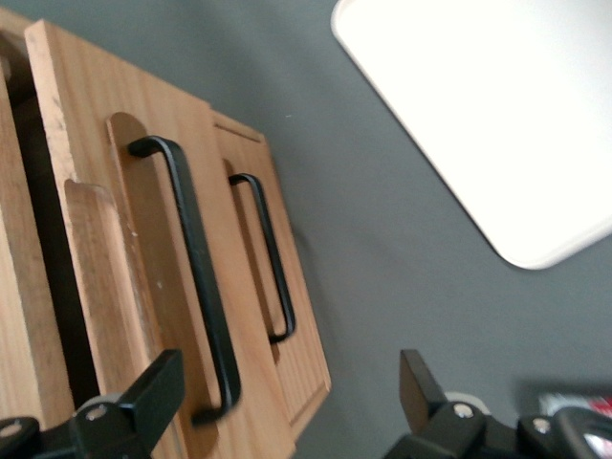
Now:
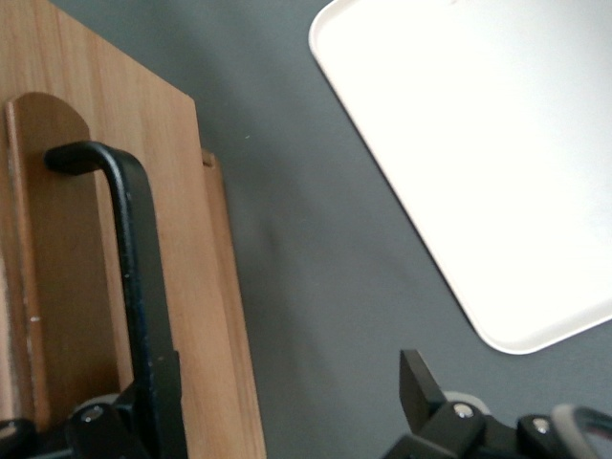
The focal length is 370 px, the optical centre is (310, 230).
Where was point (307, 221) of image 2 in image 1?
[346, 180]
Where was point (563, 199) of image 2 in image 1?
[565, 133]
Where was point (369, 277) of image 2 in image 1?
[403, 221]
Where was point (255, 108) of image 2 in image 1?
[293, 91]
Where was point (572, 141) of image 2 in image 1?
[569, 81]
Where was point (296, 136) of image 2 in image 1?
[330, 109]
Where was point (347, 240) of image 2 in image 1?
[381, 192]
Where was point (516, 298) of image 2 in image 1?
[531, 223]
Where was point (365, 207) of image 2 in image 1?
[394, 162]
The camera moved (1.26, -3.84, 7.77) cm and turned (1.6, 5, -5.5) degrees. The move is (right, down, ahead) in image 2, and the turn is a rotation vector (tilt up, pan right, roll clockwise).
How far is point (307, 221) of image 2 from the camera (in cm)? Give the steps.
Match in image 1: (346, 180)
Lens distortion: small
With the camera's turn undone = (346, 180) rotated by (-1.6, -5, 5.5) degrees = (318, 193)
Parallax in y = 193 − 221 = -28 px
Pixels from centre = 193 − 230 = -37 px
Depth = (focal length × move down − pixels from centre × move ahead) ÷ parallax = (370 × (-3.84) − (-37) × 7.77) ÷ (-28) = (-1420.8 − (-287.49)) ÷ (-28) = -1133.31 ÷ (-28) = 40.5 cm
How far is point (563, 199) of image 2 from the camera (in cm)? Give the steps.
Match in image 1: (565, 133)
Lens distortion: small
With the camera's turn undone = (565, 133) rotated by (-1.6, -5, 5.5) degrees = (526, 171)
Parallax in x = 526 − 563 = -37 px
Pixels from centre = 526 − 310 = 216 px
Depth = (focal length × move right − pixels from centre × move ahead) ÷ parallax = (370 × 1.26 − 216 × 7.77) ÷ (-37) = (466.2 − 1678.32) ÷ (-37) = -1212.12 ÷ (-37) = 32.8 cm
